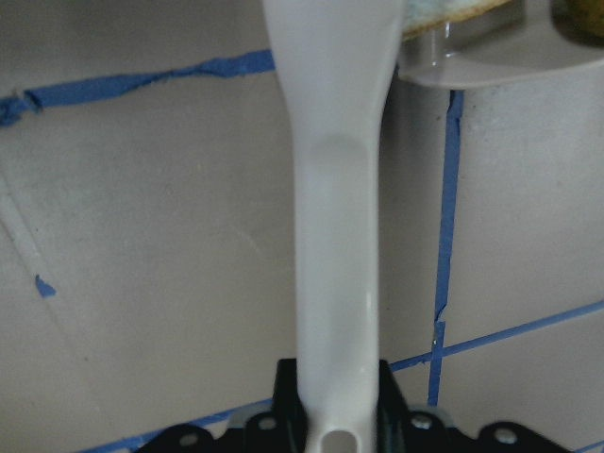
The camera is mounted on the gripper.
closest to cam between the surface at (305, 68) and the surface at (280, 163)?
The surface at (305, 68)
Is the surface at (326, 336) located more distant from the camera compared to the surface at (134, 168)? Yes or no?
No
Tell me how far into the scene the surface at (385, 307) sits, measured from the camera.
0.305 m
what depth is the surface at (197, 204) at
0.233 m
